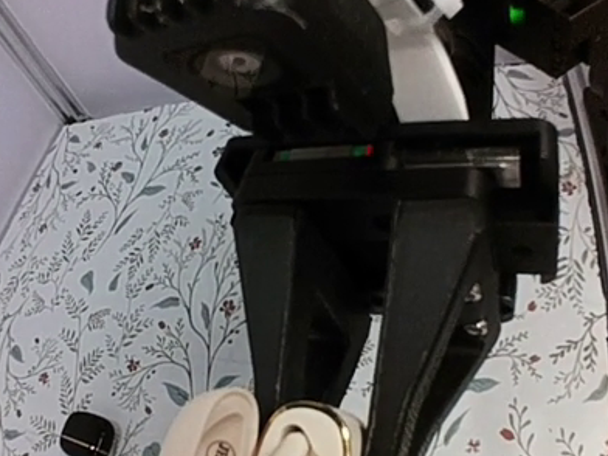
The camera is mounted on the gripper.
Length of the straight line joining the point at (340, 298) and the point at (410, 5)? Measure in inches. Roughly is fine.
3 inches
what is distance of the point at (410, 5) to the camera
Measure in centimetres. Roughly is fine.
10 centimetres
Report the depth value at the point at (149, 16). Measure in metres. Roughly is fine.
0.07 metres
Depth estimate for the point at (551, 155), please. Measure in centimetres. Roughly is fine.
12 centimetres
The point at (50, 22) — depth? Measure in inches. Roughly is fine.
27 inches
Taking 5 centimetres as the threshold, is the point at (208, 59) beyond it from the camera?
Yes
